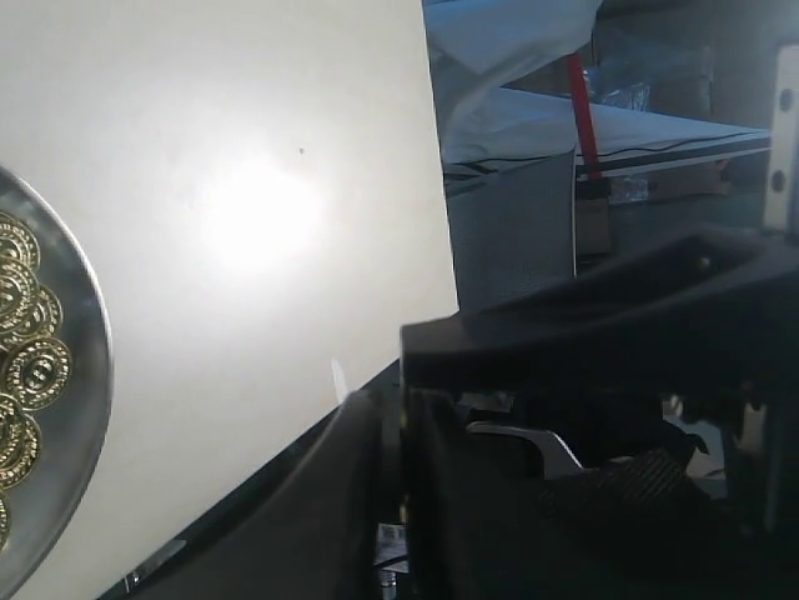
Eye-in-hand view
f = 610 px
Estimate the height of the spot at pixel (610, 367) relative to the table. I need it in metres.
about 0.26 meters

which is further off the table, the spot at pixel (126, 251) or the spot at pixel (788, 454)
the spot at pixel (788, 454)

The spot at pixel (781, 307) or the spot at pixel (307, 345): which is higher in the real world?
the spot at pixel (781, 307)

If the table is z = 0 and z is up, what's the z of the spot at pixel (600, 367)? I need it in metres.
about 0.26 meters

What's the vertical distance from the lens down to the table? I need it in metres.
about 0.27 meters

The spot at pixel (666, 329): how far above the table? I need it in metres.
about 0.27 meters

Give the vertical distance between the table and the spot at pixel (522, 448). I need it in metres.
about 0.17 meters

